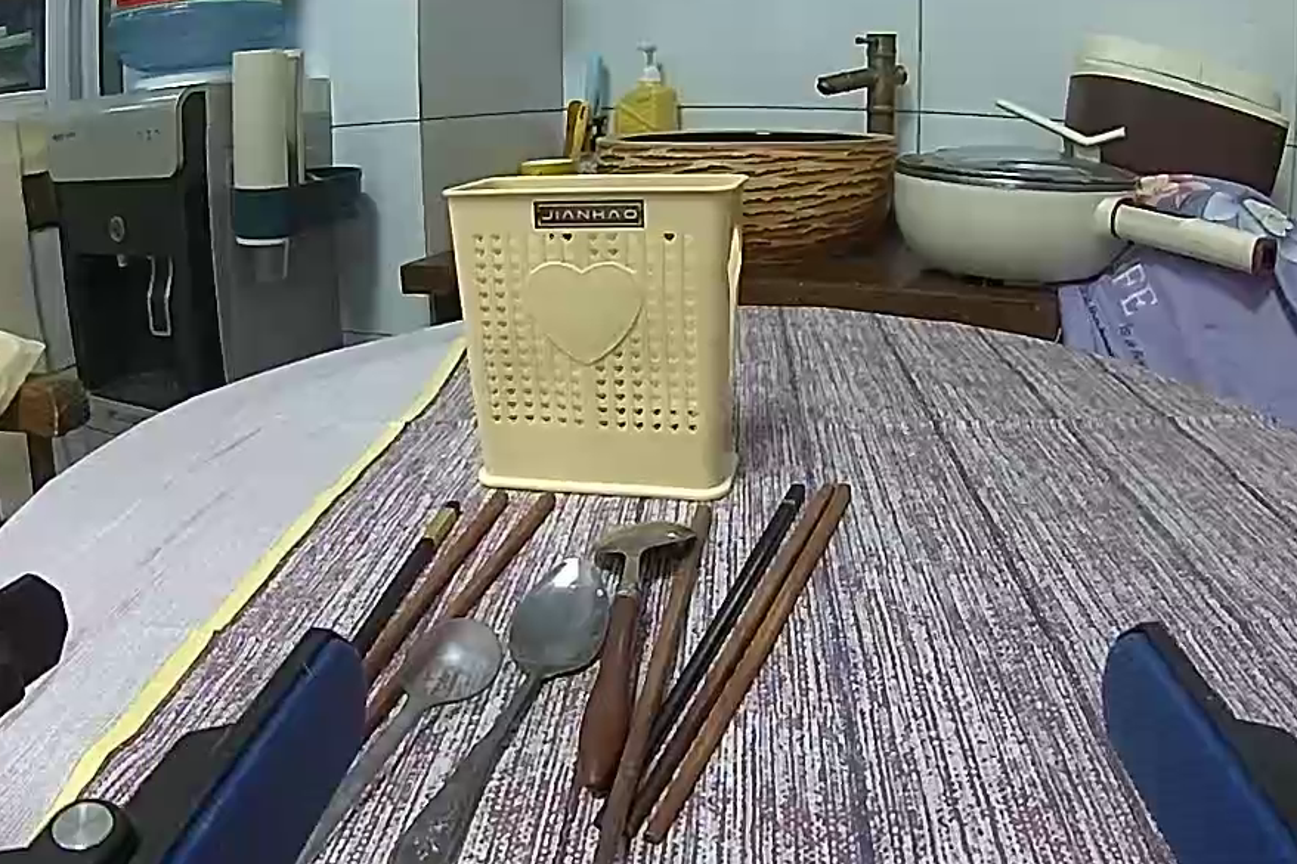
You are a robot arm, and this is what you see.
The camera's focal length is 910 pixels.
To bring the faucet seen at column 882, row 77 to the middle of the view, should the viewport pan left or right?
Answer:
right
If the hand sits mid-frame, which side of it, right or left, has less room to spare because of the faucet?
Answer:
right
